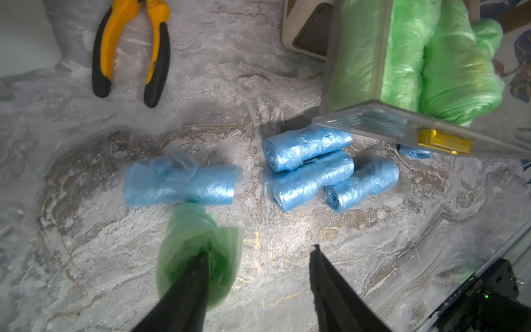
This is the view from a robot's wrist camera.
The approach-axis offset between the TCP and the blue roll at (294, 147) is 122 millimetres.
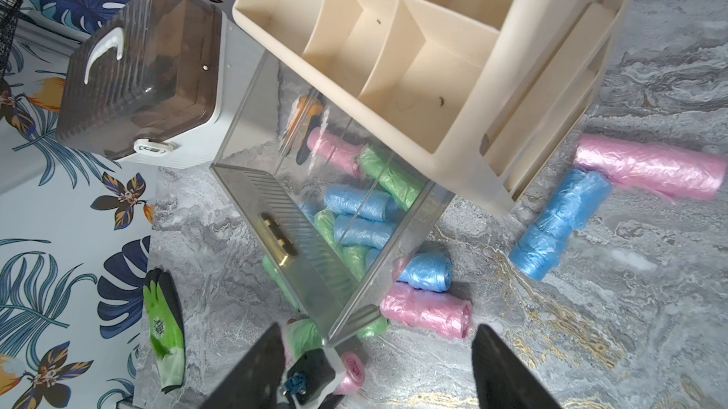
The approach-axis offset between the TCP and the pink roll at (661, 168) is 174 millimetres.
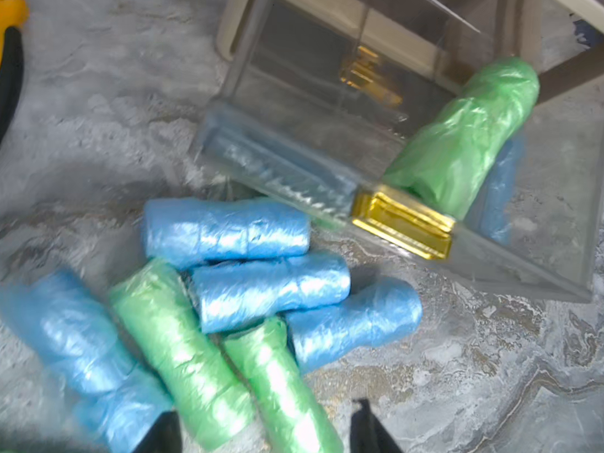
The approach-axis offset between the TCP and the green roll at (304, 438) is 79 millimetres.
